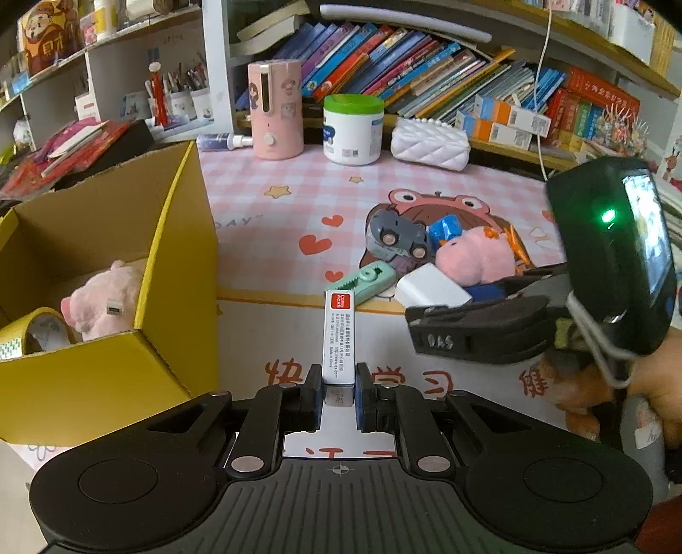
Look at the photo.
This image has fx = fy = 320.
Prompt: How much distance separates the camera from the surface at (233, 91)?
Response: 475 mm

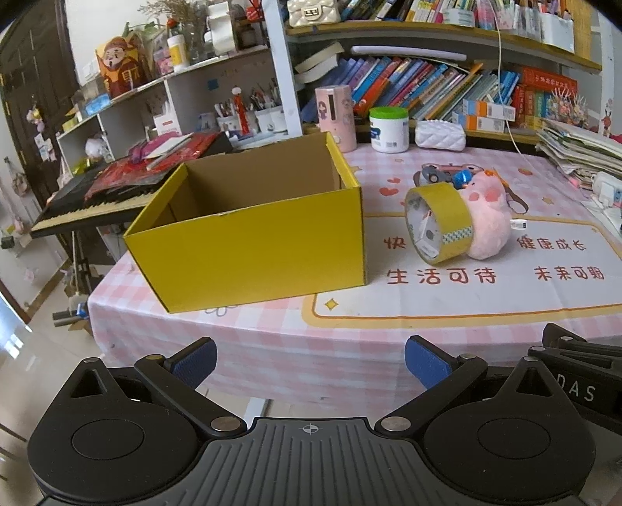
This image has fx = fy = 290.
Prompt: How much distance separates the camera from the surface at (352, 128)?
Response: 632 mm

